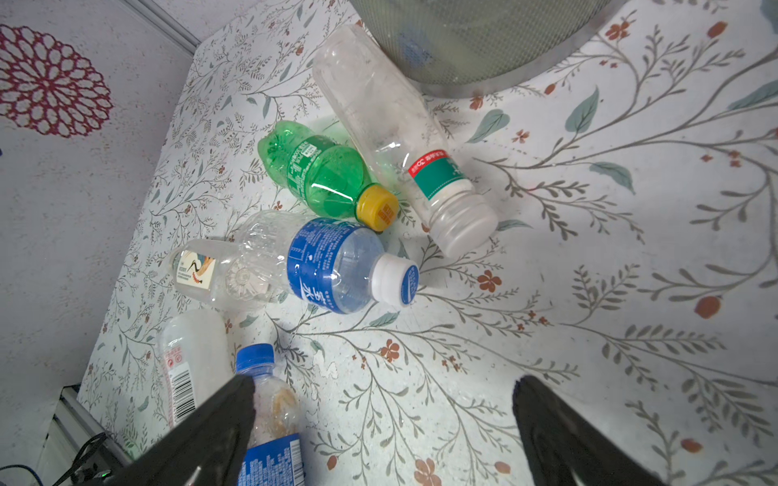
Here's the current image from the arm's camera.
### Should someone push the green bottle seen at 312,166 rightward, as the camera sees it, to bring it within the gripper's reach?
yes

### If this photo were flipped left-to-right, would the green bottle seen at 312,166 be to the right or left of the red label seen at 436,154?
right

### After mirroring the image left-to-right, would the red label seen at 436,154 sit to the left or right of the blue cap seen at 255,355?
left

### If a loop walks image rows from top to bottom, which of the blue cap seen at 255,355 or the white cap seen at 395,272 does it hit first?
the white cap

